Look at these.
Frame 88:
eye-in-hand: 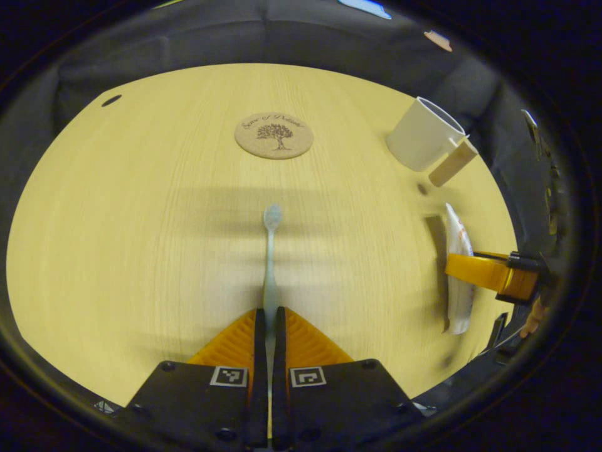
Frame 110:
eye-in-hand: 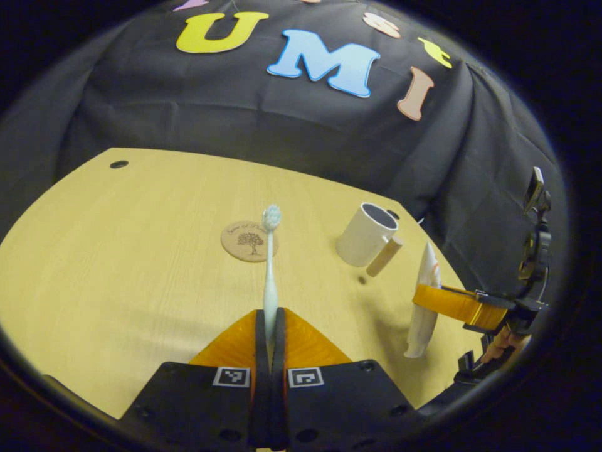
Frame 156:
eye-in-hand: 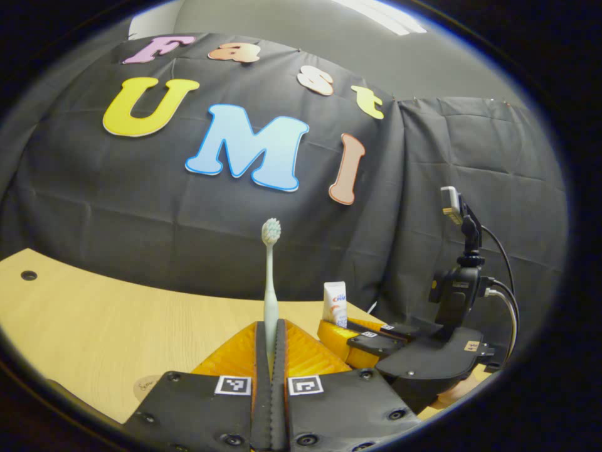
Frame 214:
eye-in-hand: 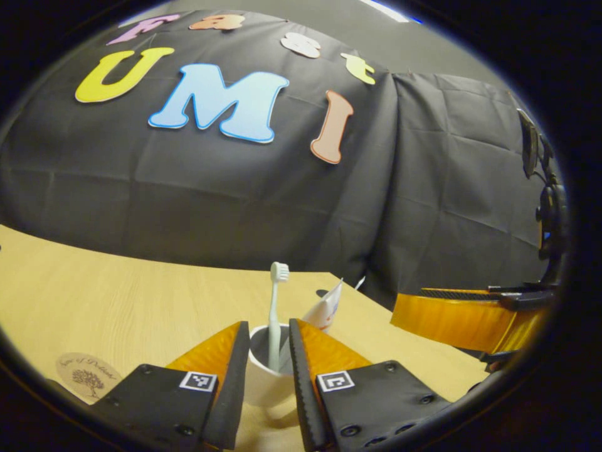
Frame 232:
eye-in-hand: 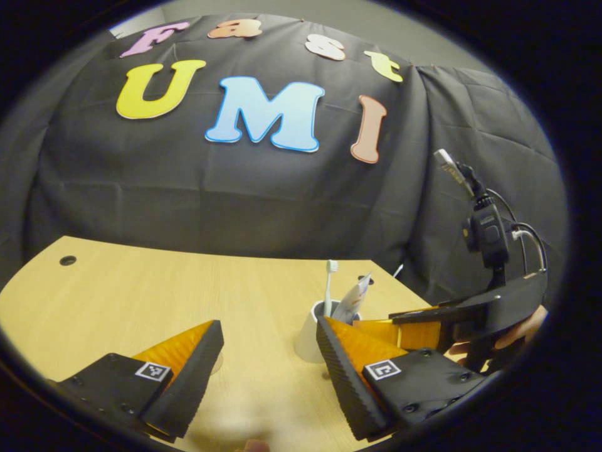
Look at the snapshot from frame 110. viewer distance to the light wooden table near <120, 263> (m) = 0.192
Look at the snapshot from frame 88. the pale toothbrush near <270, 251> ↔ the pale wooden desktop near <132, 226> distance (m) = 0.146
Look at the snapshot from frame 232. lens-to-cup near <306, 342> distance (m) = 0.277
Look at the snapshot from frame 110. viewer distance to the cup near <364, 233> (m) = 0.344
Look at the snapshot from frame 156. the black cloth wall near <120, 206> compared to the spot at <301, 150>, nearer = black cloth wall near <120, 206>
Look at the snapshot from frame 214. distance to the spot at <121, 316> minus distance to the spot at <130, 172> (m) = -0.200
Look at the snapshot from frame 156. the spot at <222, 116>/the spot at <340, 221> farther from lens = spot at <340, 221>
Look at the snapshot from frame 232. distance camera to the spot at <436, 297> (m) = 0.688
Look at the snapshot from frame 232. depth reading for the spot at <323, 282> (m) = 0.595
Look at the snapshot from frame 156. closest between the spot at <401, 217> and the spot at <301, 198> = spot at <301, 198>
